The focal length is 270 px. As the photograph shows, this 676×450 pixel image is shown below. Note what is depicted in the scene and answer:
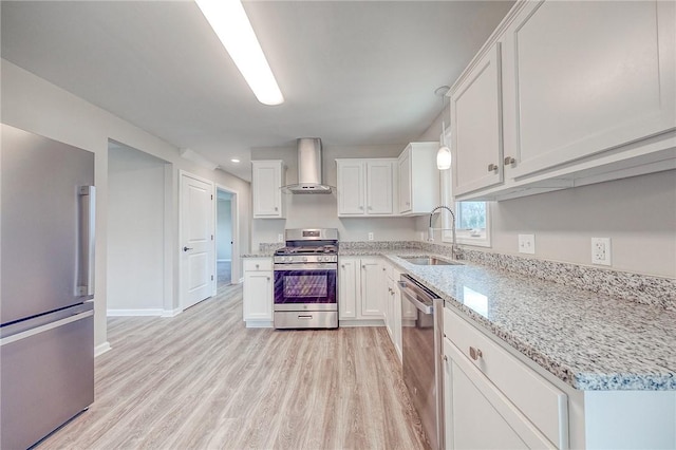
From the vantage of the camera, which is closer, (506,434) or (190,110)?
(506,434)

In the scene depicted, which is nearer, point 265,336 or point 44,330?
point 44,330

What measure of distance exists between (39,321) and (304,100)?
7.99 feet

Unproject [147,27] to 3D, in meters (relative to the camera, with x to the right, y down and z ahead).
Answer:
(-1.17, -1.21, 1.66)

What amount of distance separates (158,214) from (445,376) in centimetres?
407

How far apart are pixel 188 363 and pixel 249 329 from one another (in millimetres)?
901

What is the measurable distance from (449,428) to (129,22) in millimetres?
2734

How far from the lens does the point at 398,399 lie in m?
1.88

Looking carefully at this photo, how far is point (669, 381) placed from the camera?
50cm

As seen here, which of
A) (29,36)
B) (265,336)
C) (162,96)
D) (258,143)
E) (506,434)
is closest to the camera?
(506,434)

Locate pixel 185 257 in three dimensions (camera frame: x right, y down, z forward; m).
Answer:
(-2.32, 0.49, 4.11)

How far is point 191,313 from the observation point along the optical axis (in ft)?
13.0

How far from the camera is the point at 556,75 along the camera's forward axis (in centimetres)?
95

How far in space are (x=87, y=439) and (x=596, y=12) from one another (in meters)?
3.01

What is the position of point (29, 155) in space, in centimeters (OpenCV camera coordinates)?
(-165, -37, 144)

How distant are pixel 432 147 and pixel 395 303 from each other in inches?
67.1

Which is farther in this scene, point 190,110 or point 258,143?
point 258,143

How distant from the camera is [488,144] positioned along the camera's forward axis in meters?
1.37

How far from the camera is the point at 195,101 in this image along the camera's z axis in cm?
260

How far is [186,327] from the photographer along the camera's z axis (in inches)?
133

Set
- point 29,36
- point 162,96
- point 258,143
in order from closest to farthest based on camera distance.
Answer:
point 29,36
point 162,96
point 258,143

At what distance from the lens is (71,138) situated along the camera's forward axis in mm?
2420

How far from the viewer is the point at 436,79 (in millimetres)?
2258
